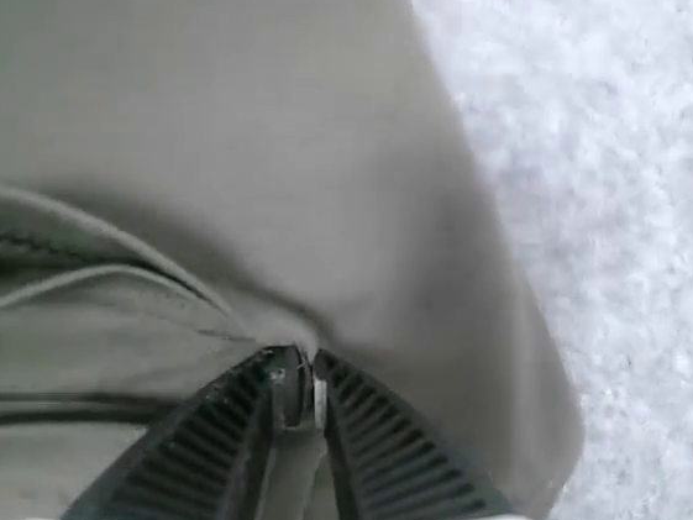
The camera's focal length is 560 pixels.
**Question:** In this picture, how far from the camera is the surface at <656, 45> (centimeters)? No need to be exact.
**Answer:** about 17 cm

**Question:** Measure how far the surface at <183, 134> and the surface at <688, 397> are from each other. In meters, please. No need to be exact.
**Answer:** about 0.18 m

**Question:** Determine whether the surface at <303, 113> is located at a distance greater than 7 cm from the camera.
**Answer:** yes

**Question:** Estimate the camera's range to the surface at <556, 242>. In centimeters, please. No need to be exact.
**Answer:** about 16 cm

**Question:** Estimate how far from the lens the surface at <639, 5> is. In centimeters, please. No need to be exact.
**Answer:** about 17 cm

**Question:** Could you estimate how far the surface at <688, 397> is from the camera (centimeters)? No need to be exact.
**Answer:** about 19 cm

